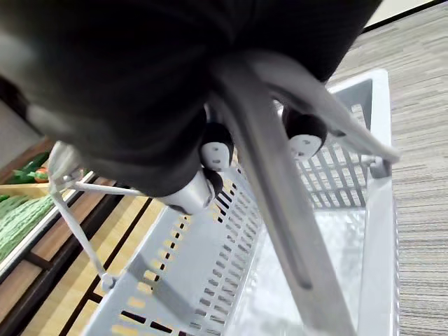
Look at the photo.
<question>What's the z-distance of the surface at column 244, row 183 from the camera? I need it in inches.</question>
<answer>16.2</answer>
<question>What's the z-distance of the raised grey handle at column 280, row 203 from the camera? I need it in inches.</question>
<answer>2.4</answer>
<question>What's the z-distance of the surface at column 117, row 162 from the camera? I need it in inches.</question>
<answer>2.8</answer>
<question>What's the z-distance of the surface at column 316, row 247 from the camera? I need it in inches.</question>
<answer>2.5</answer>
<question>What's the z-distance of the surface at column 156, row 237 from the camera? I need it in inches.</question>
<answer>10.4</answer>
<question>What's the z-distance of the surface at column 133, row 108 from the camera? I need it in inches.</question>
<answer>2.1</answer>
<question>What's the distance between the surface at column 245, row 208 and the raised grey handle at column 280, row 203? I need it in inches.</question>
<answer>13.5</answer>
